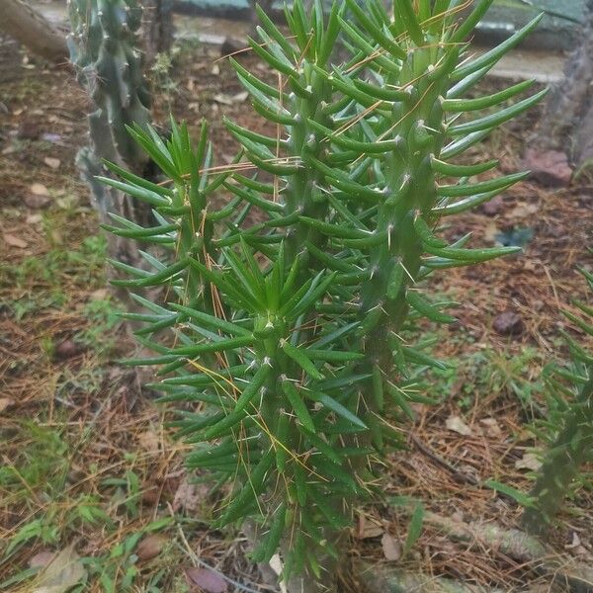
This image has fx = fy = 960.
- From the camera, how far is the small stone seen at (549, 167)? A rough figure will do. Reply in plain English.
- The small stone seen at (549, 167) lies at roughly 2.3 m from the camera.
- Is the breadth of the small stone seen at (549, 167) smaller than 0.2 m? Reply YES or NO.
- YES
